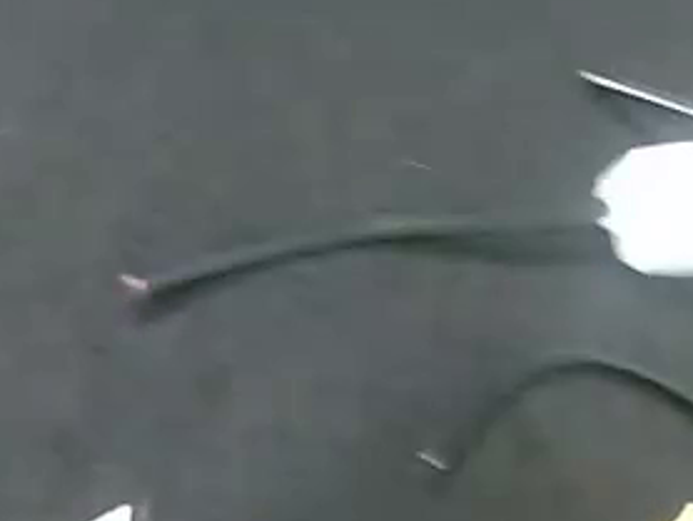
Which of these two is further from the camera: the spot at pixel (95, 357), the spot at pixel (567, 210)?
the spot at pixel (567, 210)

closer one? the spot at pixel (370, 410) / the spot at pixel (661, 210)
the spot at pixel (370, 410)

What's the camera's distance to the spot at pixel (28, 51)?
about 27.4 cm

